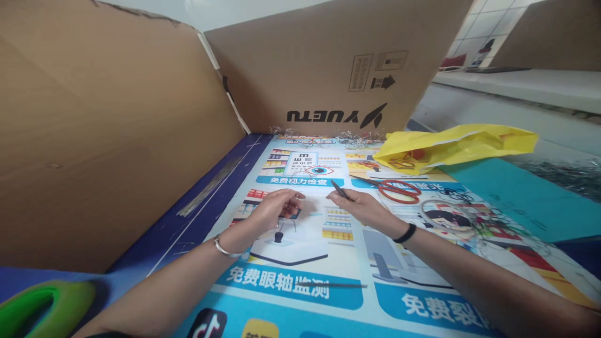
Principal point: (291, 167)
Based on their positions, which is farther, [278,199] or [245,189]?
[245,189]

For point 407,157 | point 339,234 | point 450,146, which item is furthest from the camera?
point 407,157

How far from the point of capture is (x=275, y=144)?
0.630m

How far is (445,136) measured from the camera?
364 mm

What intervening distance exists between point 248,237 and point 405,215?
1.035 feet

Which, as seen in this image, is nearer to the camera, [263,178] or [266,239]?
[266,239]

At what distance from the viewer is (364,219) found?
23.9 centimetres

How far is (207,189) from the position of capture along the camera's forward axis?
1.416 feet

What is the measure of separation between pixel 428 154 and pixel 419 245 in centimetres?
36.5

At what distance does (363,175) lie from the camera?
0.419 meters

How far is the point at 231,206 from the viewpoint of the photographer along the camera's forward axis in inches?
14.57

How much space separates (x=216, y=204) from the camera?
384mm

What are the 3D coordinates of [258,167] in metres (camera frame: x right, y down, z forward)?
(-0.110, 0.001, 0.502)

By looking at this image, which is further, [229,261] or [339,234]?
[339,234]

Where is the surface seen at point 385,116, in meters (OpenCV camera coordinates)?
(0.319, -0.231, 0.502)

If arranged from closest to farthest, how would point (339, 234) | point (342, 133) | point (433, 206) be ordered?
point (339, 234) → point (433, 206) → point (342, 133)

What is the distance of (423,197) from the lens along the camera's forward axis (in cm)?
33.4

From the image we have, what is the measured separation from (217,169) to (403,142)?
59.0 cm

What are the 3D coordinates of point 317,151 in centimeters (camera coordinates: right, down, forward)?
(9.5, -7.9, 54.9)

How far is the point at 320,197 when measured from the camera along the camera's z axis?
14.52 inches

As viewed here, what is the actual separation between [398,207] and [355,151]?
0.281 meters

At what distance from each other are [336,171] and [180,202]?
45.1cm

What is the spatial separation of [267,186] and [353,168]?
266mm
